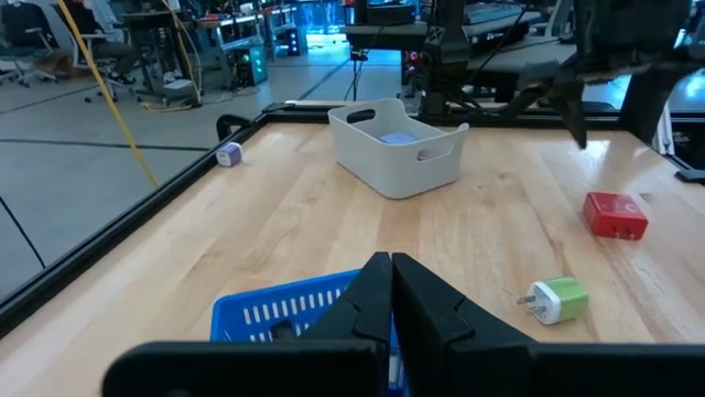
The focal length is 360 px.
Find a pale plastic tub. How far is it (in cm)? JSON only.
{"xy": [399, 146], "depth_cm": 43.8}
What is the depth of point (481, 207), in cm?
46.1
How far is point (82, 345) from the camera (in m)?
0.299
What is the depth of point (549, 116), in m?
0.707
